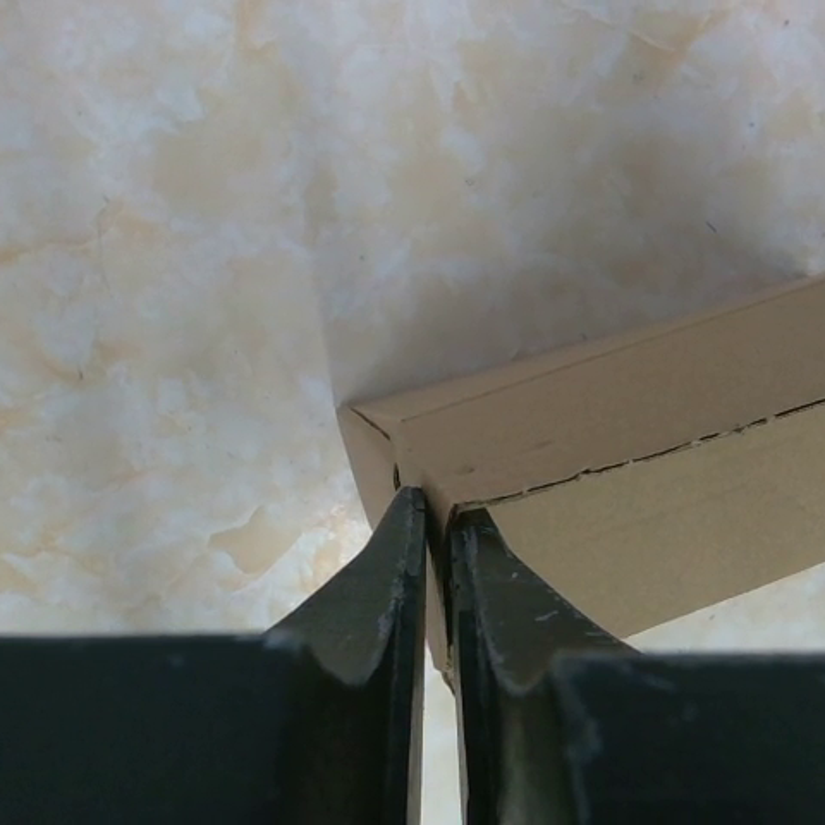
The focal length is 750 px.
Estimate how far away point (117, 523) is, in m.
0.343
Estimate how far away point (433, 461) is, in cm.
16.9
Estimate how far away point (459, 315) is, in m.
0.363
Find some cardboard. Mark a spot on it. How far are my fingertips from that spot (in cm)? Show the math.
Where the fingertips would meet: pixel (441, 509), depth: about 14.9 cm
Cardboard: pixel (695, 454), depth: about 18.2 cm
Forward = object depth - fingertip depth = 18.2 - 14.9 = 3.3 cm
Right of the fingertips: about 6.2 cm
Down from the fingertips: about -0.9 cm
Total distance = sqrt(forward^2 + right^2 + down^2) = sqrt(3.3^2 + 6.2^2 + (-0.9)^2) = 7.1 cm
